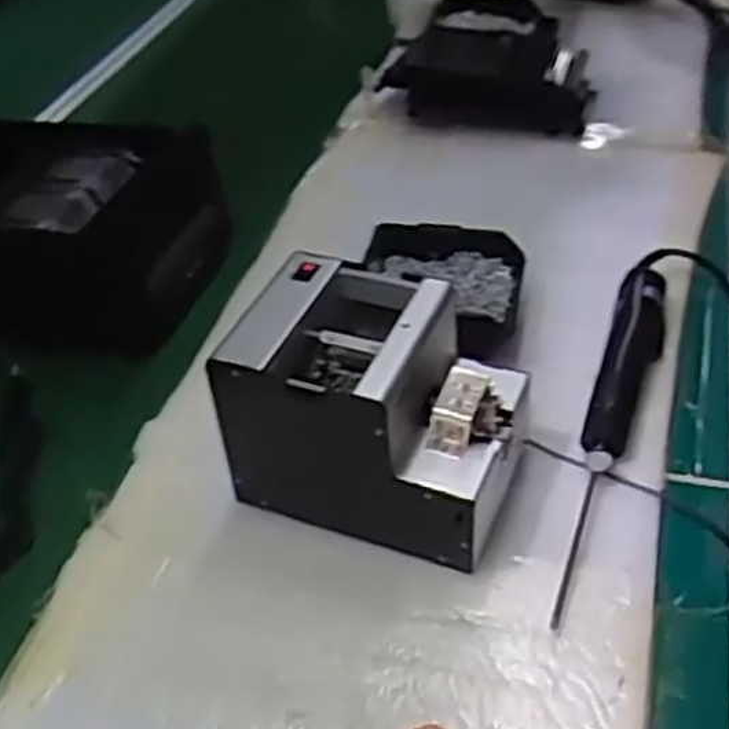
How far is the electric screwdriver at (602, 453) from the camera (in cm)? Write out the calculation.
Edge pixels: (655, 270), (556, 628)
True size across the line of sight: about 27.0 cm
Size in pixels = sqrt((655 - 556)^2 + (628 - 270)^2) = 371 px
Focal length: about 930 px
Distance = focal length * true size / size in pixels = 930 * 27.0 / 371 = 67.7 cm
